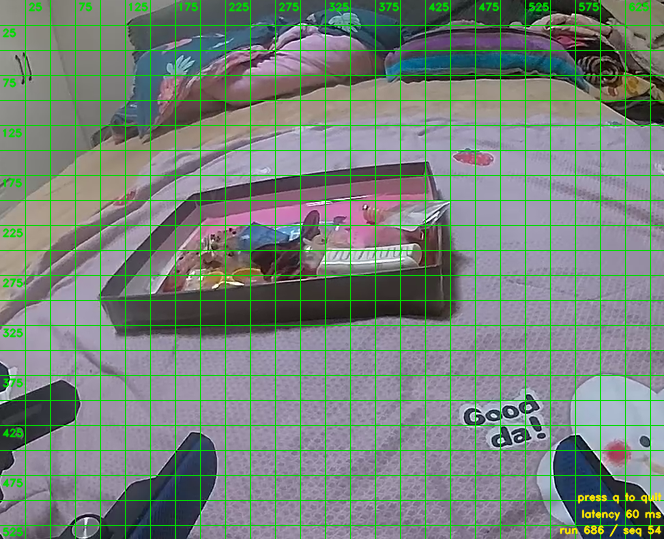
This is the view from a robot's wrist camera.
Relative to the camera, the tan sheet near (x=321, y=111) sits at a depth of 100.7 cm.
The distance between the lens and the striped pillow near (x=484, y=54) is 110.6 cm.
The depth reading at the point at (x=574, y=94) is 90.3 cm.
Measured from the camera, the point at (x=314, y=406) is 24.7 cm away.
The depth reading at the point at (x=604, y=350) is 22.5 cm.
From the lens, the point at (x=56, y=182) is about 130.5 cm away.
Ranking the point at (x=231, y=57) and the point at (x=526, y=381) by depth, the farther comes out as the point at (x=231, y=57).
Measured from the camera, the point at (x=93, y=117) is 253.2 cm away.
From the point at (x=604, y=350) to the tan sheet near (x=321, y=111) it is 92.5 cm.
